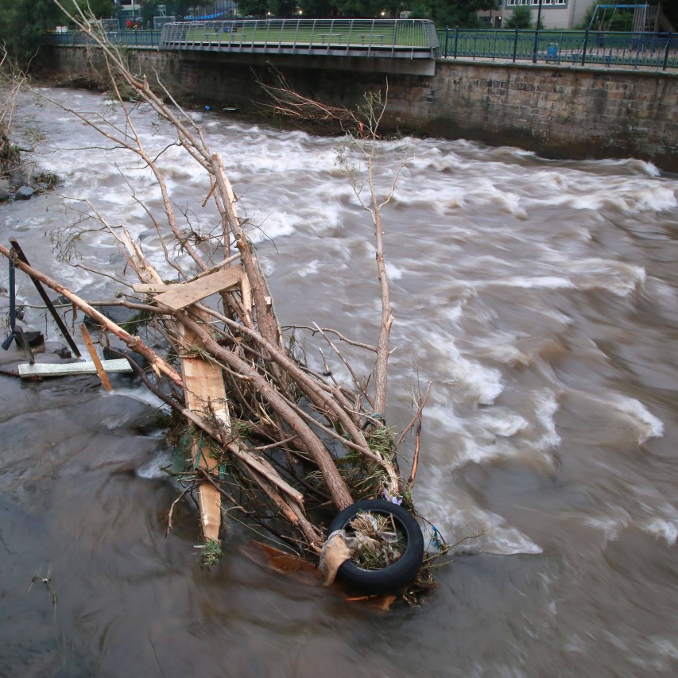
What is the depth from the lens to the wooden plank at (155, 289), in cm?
493.8
